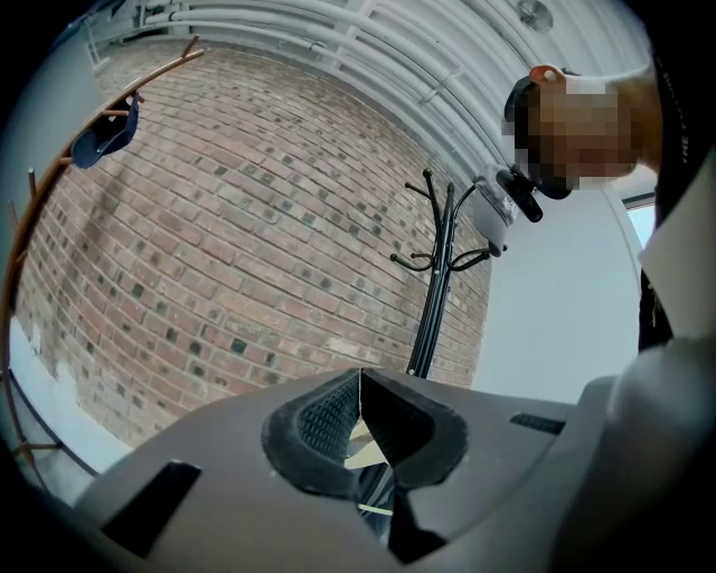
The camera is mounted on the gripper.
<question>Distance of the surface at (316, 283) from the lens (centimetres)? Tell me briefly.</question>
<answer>Seen from the camera, the surface at (316, 283) lies at a depth of 55.9 cm.</answer>
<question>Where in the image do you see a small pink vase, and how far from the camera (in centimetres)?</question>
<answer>No small pink vase in view, so I can't say.</answer>
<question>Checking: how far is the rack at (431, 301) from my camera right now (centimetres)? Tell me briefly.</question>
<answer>Along the camera's viewing axis, the rack at (431, 301) is 39.5 cm out.</answer>
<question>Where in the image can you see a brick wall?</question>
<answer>(224, 224)</answer>
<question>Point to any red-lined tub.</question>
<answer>I can't see the red-lined tub here.</answer>
